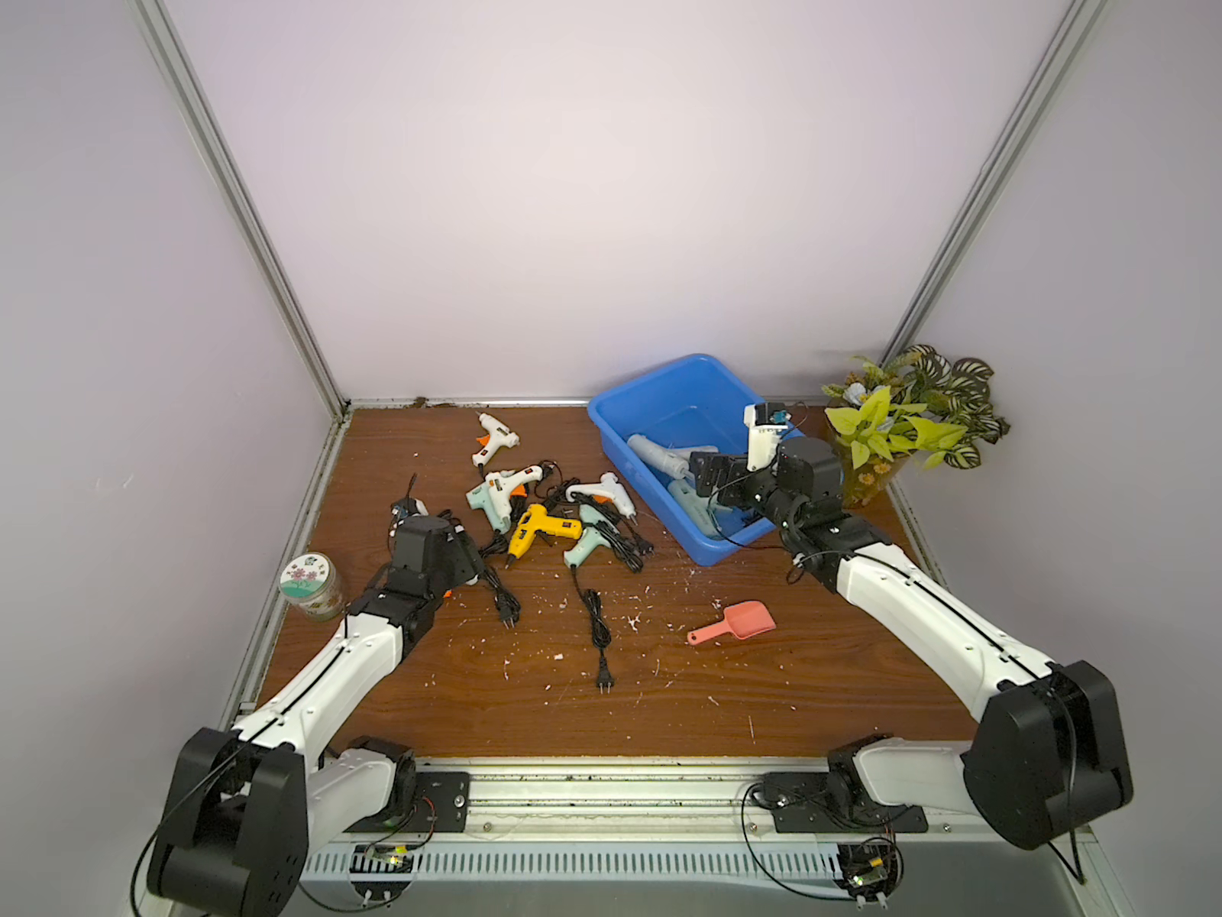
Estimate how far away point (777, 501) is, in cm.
68.6
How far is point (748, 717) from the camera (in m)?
0.822
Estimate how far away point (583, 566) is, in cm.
98.0
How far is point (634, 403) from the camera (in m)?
1.099
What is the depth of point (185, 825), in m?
0.409
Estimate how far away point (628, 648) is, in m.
0.893
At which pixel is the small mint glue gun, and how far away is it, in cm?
(593, 537), 99.7 cm
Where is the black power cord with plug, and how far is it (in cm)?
(601, 634), 89.7 cm
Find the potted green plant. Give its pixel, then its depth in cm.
(875, 415), 87.2 cm
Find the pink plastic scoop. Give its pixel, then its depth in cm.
(751, 617), 91.2 cm
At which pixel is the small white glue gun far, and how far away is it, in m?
(499, 435), 1.172 m
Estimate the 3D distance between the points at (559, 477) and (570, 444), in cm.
10.0
